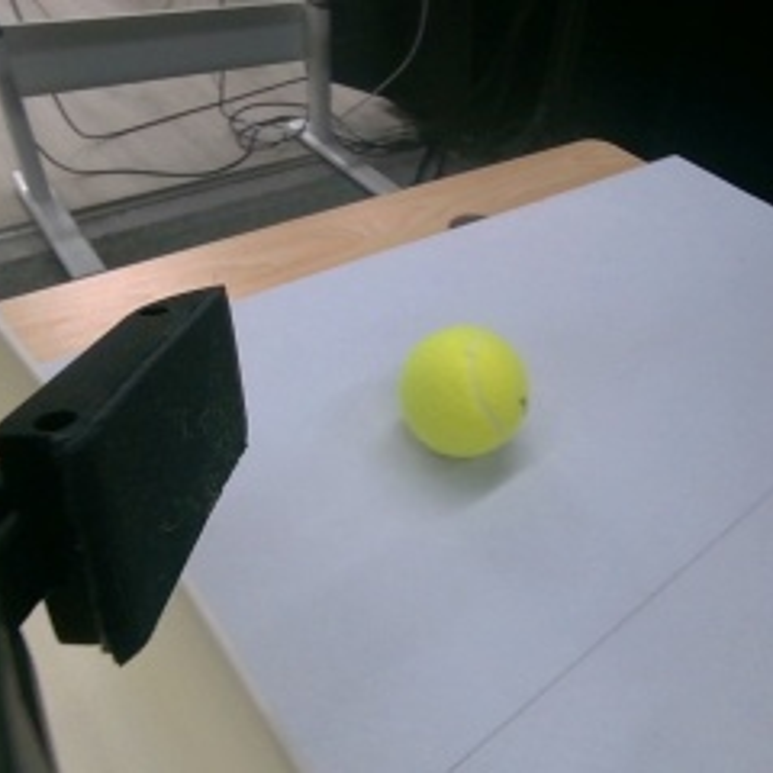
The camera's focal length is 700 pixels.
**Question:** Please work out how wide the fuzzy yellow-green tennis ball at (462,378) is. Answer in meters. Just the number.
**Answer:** 0.06

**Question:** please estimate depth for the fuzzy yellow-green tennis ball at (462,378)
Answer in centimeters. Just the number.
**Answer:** 33

